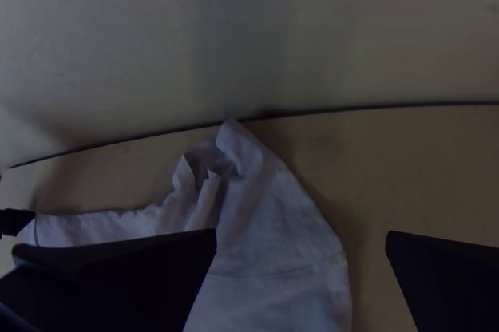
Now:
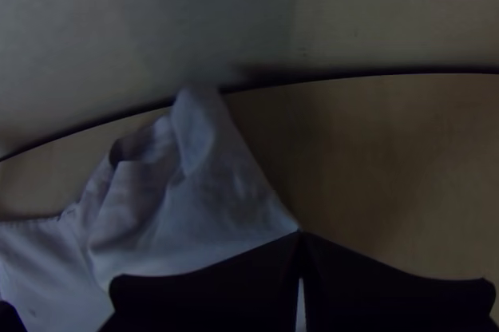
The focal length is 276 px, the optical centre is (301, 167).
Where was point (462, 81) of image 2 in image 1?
[425, 111]
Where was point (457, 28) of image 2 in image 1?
[418, 78]
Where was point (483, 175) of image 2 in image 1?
[437, 165]
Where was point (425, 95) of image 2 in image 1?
[400, 120]
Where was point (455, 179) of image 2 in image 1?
[418, 167]
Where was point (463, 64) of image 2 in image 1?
[427, 101]
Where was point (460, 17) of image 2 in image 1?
[419, 71]
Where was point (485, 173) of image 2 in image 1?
[439, 164]
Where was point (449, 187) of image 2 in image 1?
[415, 171]
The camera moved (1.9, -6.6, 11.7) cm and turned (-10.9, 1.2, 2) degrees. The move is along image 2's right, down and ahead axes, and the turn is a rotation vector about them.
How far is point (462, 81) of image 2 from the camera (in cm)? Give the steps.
In image 1: (425, 111)
Lens distortion: too large to triangulate
Depth ≈ 17.6 cm
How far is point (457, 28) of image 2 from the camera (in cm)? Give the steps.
In image 1: (418, 78)
Lens distortion: too large to triangulate
Depth ≈ 14.8 cm
